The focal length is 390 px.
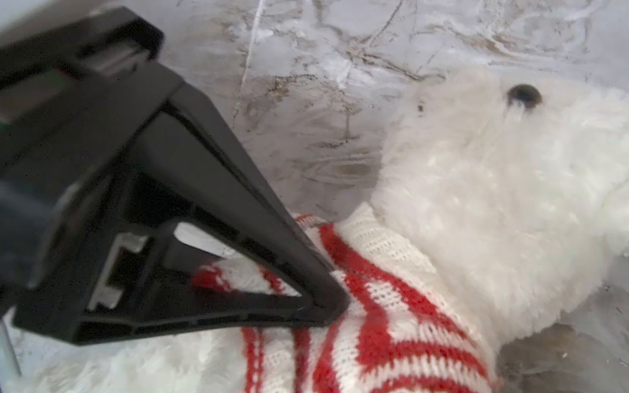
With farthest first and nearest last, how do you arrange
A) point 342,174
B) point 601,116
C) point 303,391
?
point 342,174, point 601,116, point 303,391

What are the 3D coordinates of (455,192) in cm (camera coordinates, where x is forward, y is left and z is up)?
(14.2, -5.3, 0.1)

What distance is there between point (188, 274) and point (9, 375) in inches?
8.18

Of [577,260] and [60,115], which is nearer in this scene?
[60,115]

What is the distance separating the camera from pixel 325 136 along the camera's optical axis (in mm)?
314

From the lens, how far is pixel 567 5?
32.4 cm

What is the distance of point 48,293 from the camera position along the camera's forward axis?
109 millimetres

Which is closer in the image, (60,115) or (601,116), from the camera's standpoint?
(60,115)

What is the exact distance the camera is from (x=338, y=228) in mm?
163

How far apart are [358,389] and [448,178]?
8.2 cm

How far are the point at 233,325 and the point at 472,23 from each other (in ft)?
1.06

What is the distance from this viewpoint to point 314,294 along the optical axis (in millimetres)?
128

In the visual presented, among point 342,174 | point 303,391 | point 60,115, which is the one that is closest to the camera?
point 60,115

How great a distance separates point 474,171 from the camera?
0.14 metres

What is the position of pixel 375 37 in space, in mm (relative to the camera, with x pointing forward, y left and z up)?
(369, -58, 131)

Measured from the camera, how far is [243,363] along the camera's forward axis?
129 millimetres

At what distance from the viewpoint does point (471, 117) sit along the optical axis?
152 mm

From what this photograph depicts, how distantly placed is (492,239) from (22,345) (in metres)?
0.30

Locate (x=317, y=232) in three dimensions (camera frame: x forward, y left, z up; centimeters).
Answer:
(16.7, -0.3, -1.4)

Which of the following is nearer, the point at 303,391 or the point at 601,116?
the point at 303,391

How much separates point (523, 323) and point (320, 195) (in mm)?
173

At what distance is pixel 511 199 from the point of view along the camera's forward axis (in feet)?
0.44

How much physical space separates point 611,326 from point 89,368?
228mm
